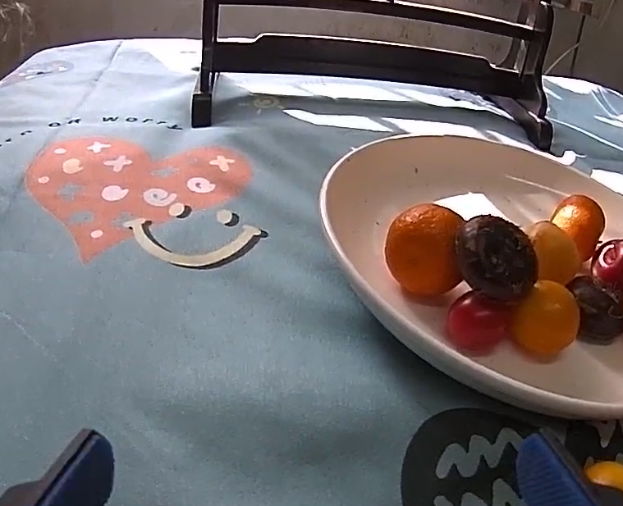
What's the range from the camera to pixel column 130, row 185? [millimetres] Answer: 312 millimetres
Say the depth of pixel column 217, row 184. [millimetres] Answer: 329 millimetres
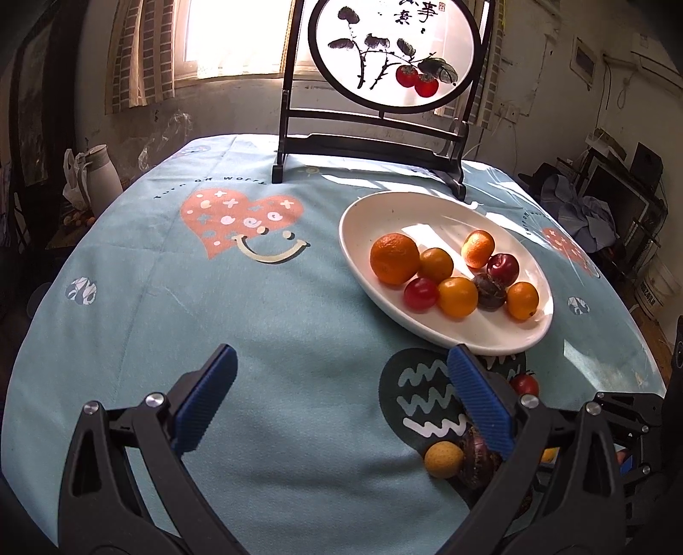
What's the range from the camera to pixel column 357, row 173? [millimetres] Answer: 441 millimetres
Say the depth of pixel column 424, row 333. [millimetres] Answer: 174 millimetres
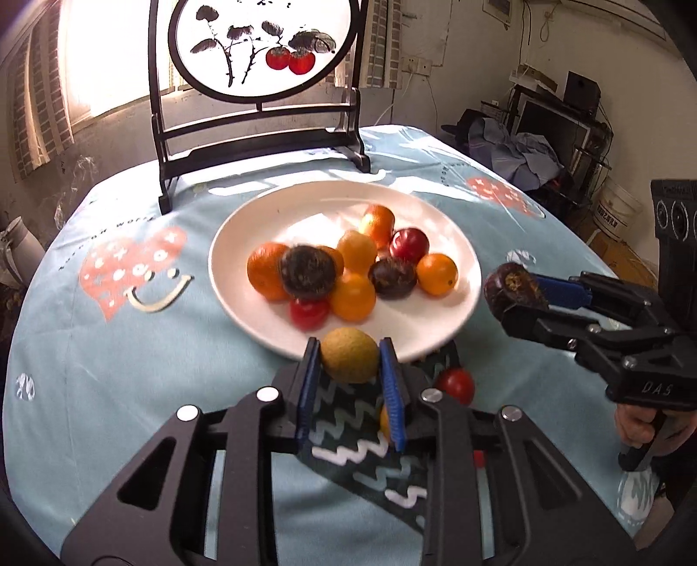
What's the range from the camera to pixel column 440, row 106? [millimetres] Answer: 1112 millimetres
Say the depth of pixel column 411, row 473. [millimetres] Answer: 137 millimetres
